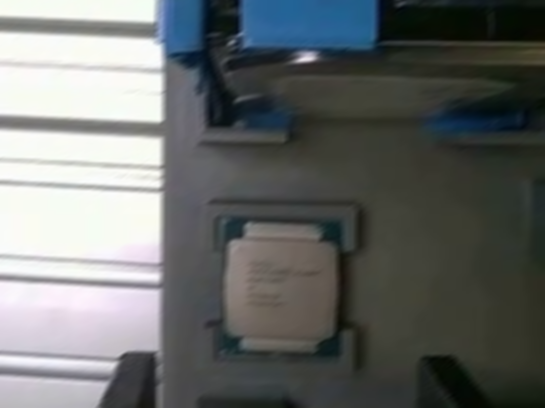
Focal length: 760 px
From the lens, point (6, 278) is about 30.8 centimeters away.
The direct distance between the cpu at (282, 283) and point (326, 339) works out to 2.7 centimeters.
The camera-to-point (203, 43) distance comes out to 14.0 centimeters.
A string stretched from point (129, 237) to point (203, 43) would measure 17.6 centimeters.
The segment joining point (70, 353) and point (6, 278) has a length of 4.0 centimeters.
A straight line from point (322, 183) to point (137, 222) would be 7.6 centimeters long.
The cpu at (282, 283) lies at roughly 28.7 centimeters from the camera.
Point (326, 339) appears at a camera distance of 29.1 centimeters.
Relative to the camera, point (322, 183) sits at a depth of 29.8 centimeters.
